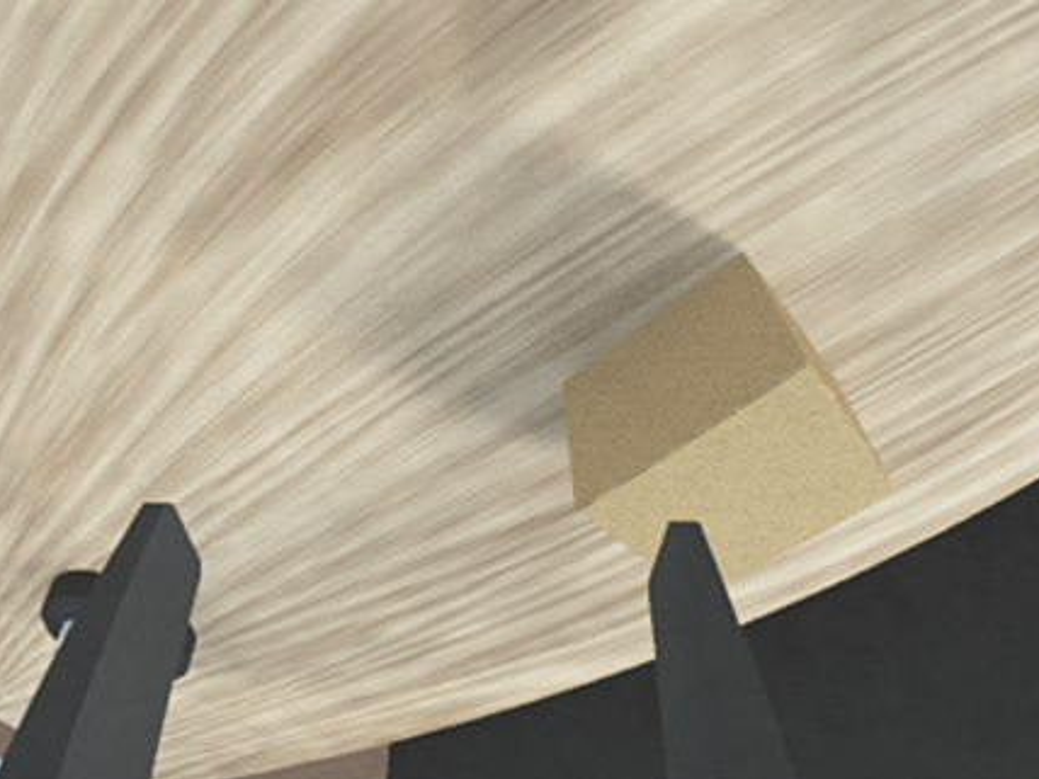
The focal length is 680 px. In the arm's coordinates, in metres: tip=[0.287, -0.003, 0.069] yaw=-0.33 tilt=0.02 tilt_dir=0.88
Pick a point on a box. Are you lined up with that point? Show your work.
Box: pixel (717, 428)
Going straight down, the gripper lands at: (455, 214)
Error right in the image ≈ 0.065 m
Error up in the image ≈ -0.027 m
Image right, in the arm's axes = (cos(yaw), sin(yaw)) = (cos(-0.33), sin(-0.33)) = (0.946, -0.324)
Image up, in the arm's axes = (-sin(yaw), cos(yaw)) = (0.324, 0.946)
Move = error right × image right + error up × image up = 0.065 × (0.946, -0.324) + (-0.027) × (0.324, 0.946) = (0.053, -0.047) m
New position = tip + move = (0.287, -0.003) + (0.053, -0.047) = (0.340, -0.050) m
Distance to move = √(0.053² + (-0.047)²) = 0.071 m
Lined up (within 0.02 m)? 0.071 ≥ 0.02, so no
